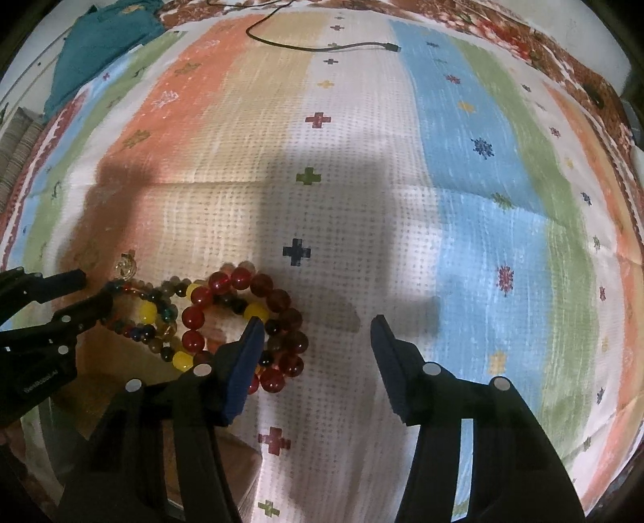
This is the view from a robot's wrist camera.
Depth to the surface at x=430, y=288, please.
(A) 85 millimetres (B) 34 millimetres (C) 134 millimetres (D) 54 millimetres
C
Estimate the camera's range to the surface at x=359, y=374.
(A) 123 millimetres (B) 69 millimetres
A
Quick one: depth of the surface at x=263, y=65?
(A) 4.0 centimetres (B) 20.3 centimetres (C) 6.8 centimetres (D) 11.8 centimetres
B
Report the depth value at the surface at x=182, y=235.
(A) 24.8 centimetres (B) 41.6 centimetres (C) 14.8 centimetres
C
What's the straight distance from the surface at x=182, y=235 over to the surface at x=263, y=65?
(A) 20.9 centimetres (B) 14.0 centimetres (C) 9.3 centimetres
A
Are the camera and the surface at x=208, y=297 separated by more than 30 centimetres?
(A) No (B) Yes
A
